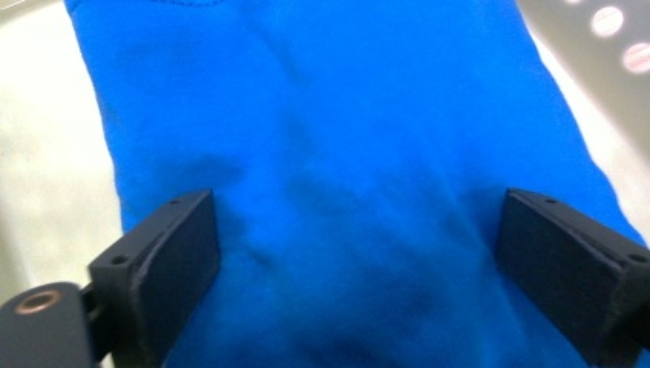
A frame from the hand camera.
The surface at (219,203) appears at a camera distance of 9cm.
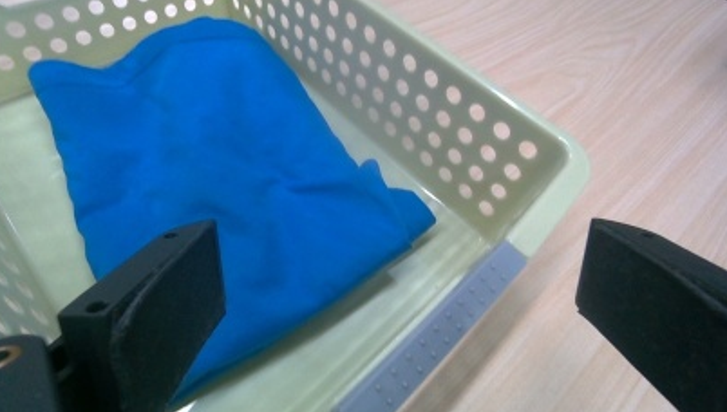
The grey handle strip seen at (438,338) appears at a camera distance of 11cm.
